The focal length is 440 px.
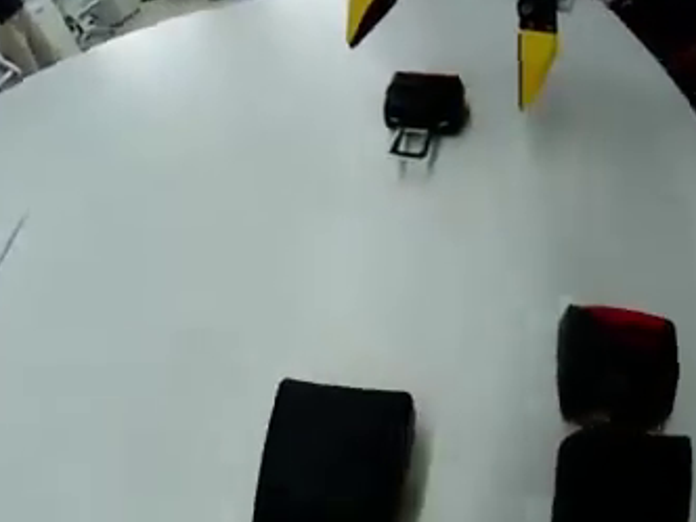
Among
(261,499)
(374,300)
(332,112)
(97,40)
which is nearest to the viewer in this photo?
(261,499)

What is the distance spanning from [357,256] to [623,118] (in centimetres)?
23.4

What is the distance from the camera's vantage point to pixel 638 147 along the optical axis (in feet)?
0.833

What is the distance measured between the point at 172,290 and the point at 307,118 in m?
0.159

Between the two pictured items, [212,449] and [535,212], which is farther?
[535,212]

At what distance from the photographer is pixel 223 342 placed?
208mm

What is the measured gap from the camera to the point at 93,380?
205 mm

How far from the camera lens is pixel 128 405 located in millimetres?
193

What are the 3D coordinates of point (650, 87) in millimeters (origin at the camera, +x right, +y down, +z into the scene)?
(263, -161, 301)

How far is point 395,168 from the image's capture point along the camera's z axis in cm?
26.4

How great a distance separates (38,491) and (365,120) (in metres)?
0.306

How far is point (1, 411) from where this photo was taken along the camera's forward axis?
0.658ft

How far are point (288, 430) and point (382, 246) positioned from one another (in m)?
0.113

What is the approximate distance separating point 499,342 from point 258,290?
12.0 cm

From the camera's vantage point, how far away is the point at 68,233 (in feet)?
0.942

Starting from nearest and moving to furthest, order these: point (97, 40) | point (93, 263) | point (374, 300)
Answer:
point (374, 300)
point (93, 263)
point (97, 40)

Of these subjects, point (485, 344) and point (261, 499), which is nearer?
point (261, 499)

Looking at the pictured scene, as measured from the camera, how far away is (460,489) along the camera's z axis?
0.152 m

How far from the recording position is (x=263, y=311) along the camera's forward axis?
0.706 feet

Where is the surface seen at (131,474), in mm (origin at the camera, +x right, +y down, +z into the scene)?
(-100, 97, 171)

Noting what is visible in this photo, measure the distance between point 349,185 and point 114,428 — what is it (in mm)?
186

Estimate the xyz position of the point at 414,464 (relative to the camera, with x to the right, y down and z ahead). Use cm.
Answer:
(2.7, 7.9, 16.0)

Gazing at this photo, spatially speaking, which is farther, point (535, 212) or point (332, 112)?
point (332, 112)
